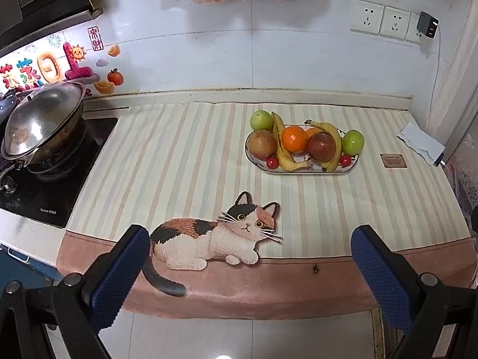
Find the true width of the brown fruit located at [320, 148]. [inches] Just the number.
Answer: 2.5
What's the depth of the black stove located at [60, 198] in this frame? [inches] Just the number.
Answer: 20.3
